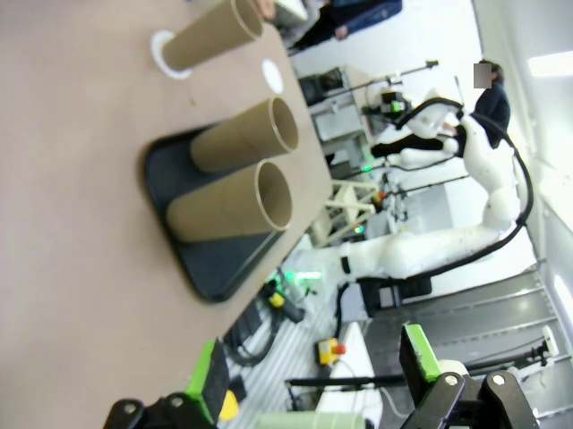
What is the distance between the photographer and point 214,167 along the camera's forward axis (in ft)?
1.652

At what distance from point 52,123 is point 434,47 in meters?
3.068

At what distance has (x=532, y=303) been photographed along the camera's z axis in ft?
10.303

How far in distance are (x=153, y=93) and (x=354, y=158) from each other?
202.7cm

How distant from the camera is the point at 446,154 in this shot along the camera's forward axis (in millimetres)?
2113

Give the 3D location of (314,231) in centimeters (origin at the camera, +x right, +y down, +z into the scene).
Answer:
(18.7, 7.3, 223.1)

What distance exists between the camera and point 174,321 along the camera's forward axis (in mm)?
406

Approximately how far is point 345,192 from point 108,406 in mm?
2041

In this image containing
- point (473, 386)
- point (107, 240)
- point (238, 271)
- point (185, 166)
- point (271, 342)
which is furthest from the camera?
point (271, 342)

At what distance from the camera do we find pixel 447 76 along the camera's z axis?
2550mm

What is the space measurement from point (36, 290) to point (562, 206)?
4238 mm

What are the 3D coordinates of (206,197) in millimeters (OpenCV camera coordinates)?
(-98, -27, 389)

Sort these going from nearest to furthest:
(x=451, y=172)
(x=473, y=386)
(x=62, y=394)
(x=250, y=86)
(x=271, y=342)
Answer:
(x=473, y=386) → (x=62, y=394) → (x=250, y=86) → (x=271, y=342) → (x=451, y=172)

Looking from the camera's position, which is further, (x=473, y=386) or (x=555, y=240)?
(x=555, y=240)

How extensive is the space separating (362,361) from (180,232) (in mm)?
1170

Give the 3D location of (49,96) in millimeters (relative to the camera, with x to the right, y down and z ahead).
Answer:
(-273, -143, 286)

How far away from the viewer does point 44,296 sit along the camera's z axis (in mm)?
256

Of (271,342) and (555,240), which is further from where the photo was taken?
(555,240)

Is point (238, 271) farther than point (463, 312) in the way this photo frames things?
No

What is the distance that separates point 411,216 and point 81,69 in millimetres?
2552

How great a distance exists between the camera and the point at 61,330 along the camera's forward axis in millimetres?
264

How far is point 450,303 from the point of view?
3793mm

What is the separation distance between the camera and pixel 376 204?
2388 millimetres
